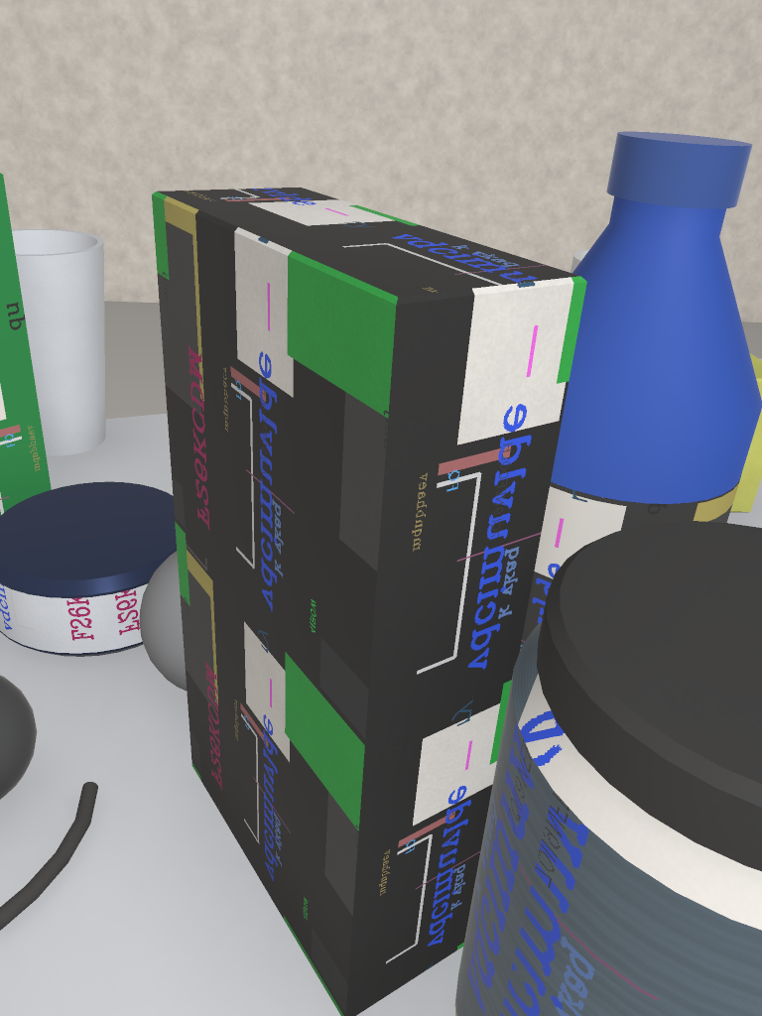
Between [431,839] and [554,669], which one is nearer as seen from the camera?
[554,669]

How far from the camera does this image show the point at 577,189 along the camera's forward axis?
10.970 feet

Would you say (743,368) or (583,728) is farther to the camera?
(743,368)

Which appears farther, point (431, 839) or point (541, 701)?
point (431, 839)

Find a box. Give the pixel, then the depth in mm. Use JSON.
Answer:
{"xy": [355, 548], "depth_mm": 139}

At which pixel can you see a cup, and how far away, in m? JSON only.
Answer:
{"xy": [65, 333], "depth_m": 0.421}

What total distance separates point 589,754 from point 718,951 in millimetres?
31

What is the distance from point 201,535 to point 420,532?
8.6cm

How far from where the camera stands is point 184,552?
220 mm

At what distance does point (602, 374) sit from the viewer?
19.1 centimetres

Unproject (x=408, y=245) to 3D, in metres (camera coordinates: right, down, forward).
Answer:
(0.005, -0.047, 0.145)

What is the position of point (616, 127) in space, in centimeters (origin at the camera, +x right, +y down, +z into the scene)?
(93.9, -151.6, 324.3)

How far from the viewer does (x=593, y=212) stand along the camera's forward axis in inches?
133.75

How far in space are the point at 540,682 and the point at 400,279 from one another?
0.075m

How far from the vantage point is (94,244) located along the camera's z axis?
1.438 feet

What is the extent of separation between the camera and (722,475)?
0.656 feet

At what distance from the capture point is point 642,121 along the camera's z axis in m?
3.242

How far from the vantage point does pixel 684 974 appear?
121mm

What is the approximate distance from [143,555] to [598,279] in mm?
197
